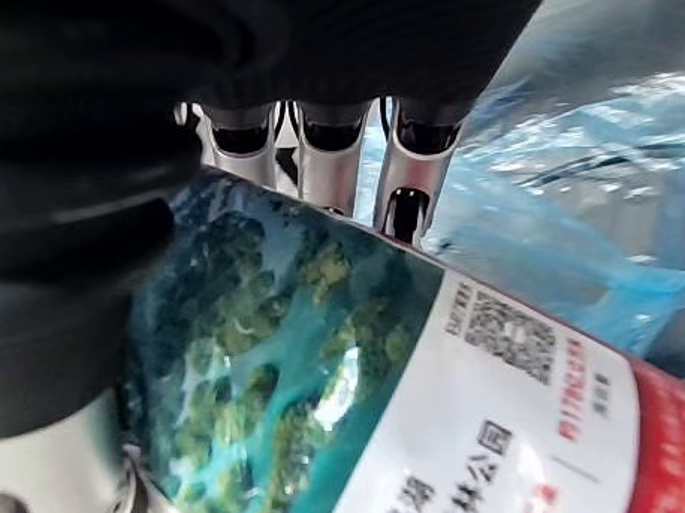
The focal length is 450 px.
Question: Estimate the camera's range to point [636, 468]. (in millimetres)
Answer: 74

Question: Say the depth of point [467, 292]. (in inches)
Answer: 3.5

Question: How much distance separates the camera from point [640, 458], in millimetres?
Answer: 75

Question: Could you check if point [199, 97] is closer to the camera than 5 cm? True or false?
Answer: false

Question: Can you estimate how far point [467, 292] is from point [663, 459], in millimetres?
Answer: 39

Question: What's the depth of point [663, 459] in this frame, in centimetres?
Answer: 7.6

